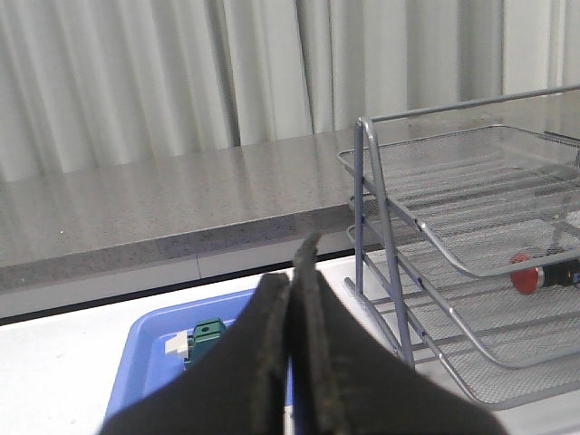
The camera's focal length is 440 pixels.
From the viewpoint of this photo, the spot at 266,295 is 104 millimeters away.
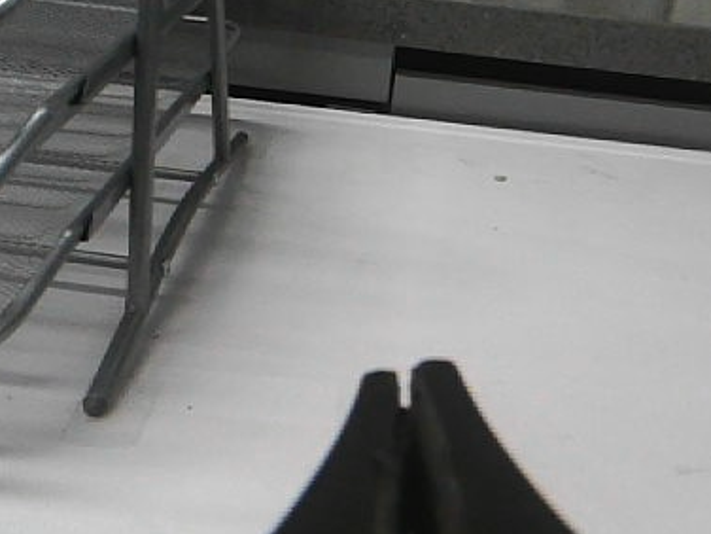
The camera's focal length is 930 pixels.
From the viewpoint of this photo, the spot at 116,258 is 467 millimeters away.
